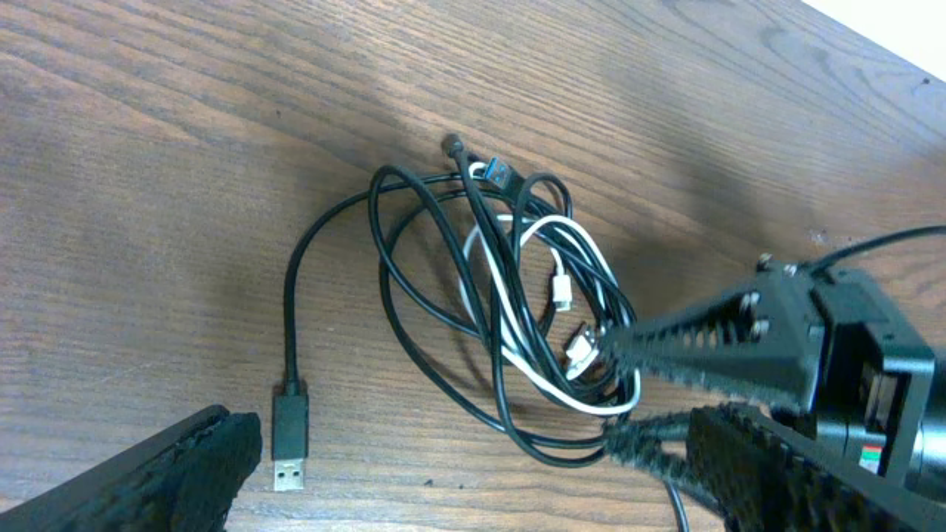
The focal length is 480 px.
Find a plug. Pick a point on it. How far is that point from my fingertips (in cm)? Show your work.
Where the fingertips would meet: pixel (472, 436), depth ≈ 9.5 cm
Plug: pixel (290, 405), depth ≈ 21.2 cm
Forward = object depth - fingertip depth = 21.2 - 9.5 = 11.7 cm
Right of the fingertips ≈ -8.2 cm
Down from the fingertips ≈ 2.8 cm
Distance = √(forward² + right² + down²) = √(11.7² + (-8.2)² + 2.8²) = 14.6 cm
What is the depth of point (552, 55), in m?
0.35
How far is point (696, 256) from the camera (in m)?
0.35
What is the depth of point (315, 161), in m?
0.25
